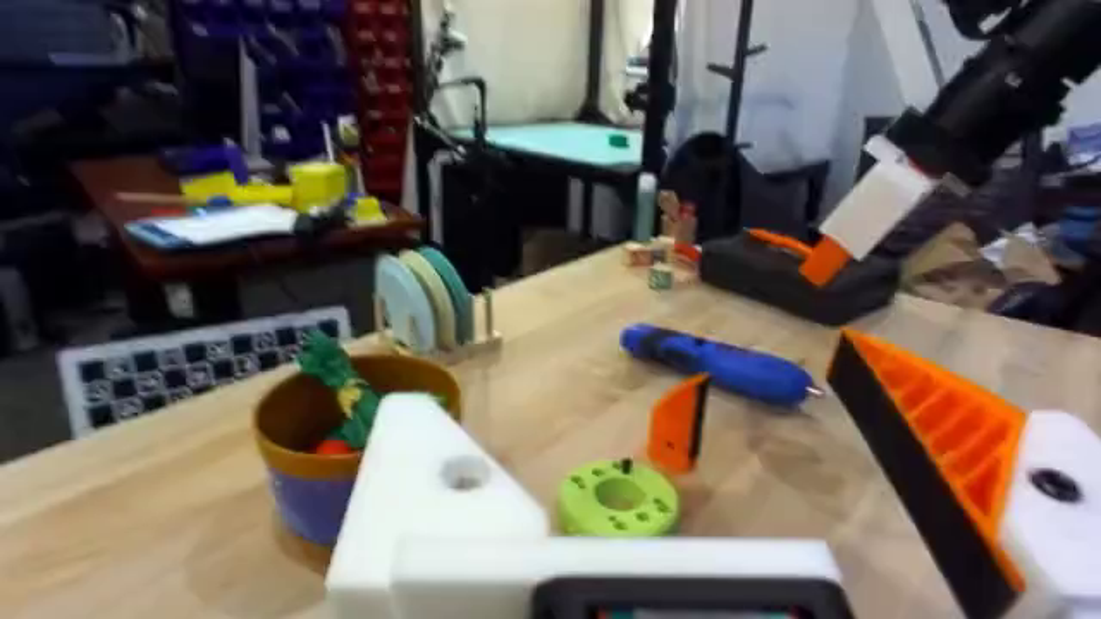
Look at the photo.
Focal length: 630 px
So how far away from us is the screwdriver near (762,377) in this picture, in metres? 0.606 m
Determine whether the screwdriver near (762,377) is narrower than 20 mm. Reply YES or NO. NO
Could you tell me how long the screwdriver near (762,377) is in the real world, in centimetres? 21.2 cm
